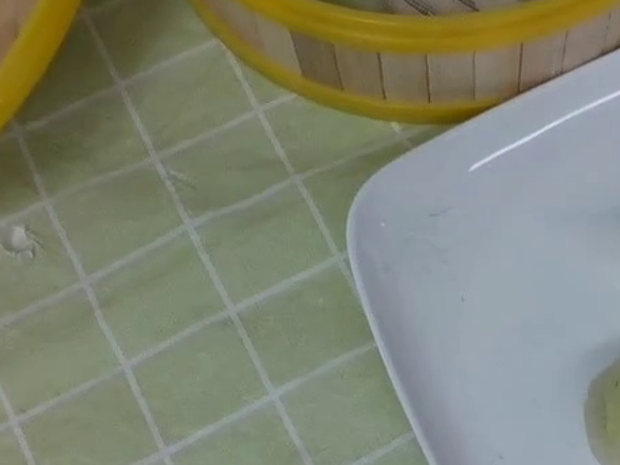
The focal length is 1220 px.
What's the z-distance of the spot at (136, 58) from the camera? Estimated at 53.6 centimetres.
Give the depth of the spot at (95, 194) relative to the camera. Roughly 51.4 centimetres.
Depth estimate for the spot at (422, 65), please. 46.4 centimetres or so.
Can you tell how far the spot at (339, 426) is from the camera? That's 46.2 centimetres.
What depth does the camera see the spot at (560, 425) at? 44.9 centimetres from the camera.
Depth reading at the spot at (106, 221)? About 50.8 centimetres.
